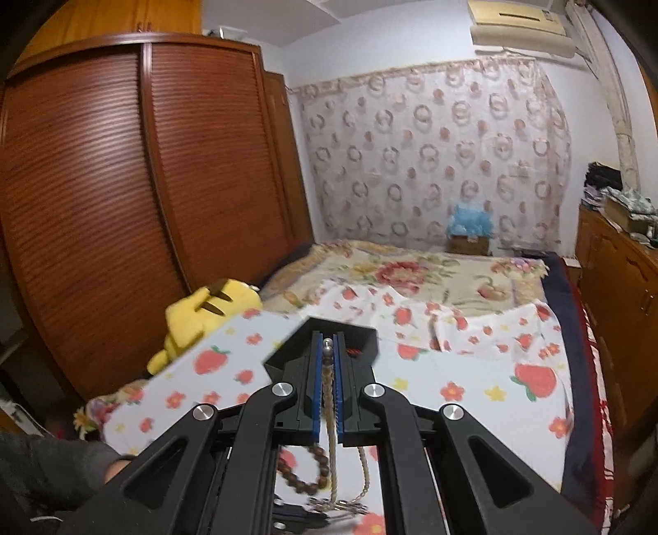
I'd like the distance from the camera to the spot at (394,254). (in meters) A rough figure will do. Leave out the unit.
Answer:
1.44
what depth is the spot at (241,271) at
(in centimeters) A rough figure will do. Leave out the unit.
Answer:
122
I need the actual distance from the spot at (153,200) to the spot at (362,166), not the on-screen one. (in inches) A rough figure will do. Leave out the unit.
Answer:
68
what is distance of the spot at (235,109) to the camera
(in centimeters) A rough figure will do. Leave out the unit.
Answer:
102
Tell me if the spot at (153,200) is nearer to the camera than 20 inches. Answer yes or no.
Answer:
No
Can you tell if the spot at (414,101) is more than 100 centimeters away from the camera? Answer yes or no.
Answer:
Yes
